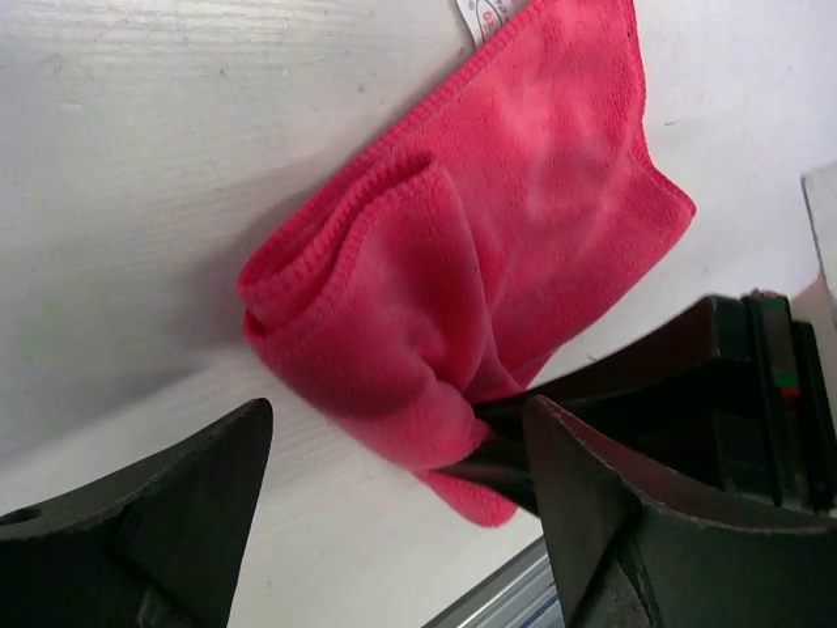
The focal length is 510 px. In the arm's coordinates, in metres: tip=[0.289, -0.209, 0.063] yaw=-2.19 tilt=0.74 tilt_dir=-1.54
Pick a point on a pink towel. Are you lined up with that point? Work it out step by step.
Pink towel: at (489, 228)
Where the gripper would land if it went straight down: (379, 387)
Gap right in the picture: about 0.068 m
Gap up in the picture: about 0.034 m
Picture right, in the arm's axes = (cos(yaw), sin(yaw)) = (cos(-2.19), sin(-2.19)) = (-0.580, -0.814)
Picture up, in the arm's axes = (-sin(yaw), cos(yaw)) = (0.814, -0.580)
Move = gap right * picture right + gap up * picture up = 0.068 * (-0.580, -0.814) + 0.034 * (0.814, -0.580) = (-0.012, -0.075) m
Target = tip + move = (0.289, -0.209) + (-0.012, -0.075) = (0.277, -0.284) m
Distance to move = sqrt((-0.012)^2 + (-0.075)^2) = 0.076 m
Lined up (within 0.02 m)? 0.076 >= 0.02, so no
